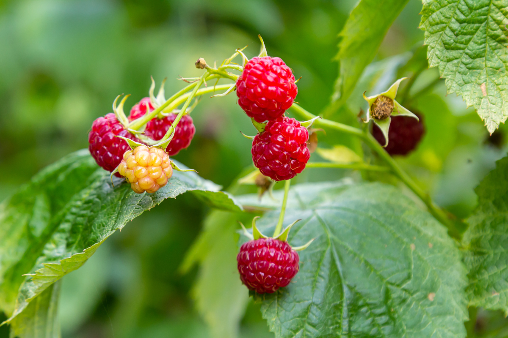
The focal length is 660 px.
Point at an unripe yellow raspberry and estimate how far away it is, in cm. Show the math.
Position in the image: (145, 169)
Edge pixels: (118, 165), (172, 171)
Apparent size = sqrt((172 - 118)**2 + (171 - 165)**2) = 54 px
True size ~ 1.5 cm
Depth = focal length * true size / apparent size = 660 * 1.5 / 54 = 18.3 cm
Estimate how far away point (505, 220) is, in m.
0.20
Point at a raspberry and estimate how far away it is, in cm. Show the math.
Position in the image: (266, 88)
Edge pixels: (260, 122), (271, 57)
Apparent size = sqrt((271 - 260)**2 + (122 - 57)**2) = 66 px
True size ~ 1.8 cm
Depth = focal length * true size / apparent size = 660 * 1.8 / 66 = 18.0 cm
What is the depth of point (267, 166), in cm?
18.6
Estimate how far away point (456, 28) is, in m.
0.19
